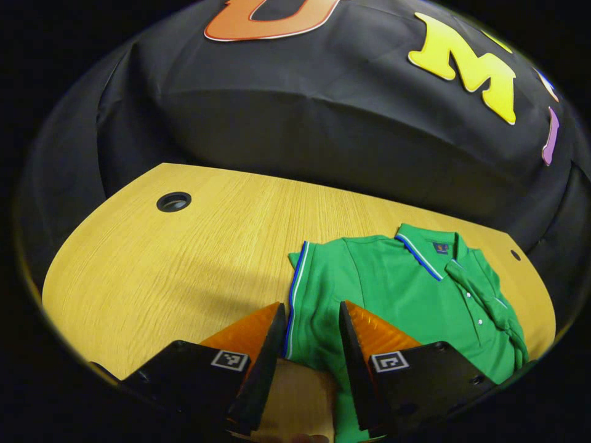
Query: Estimate depth: the surface at (226, 138). A rough figure will do. Spell it out.
Result: thirteen inches
Query: Could you estimate how far the surface at (343, 291) is from the camera? A rough figure will do. Spell it out.
Result: six inches
Query: So how far away from us is the surface at (354, 217) in this picture? A rough figure will do. Spell it out.
Result: twelve inches
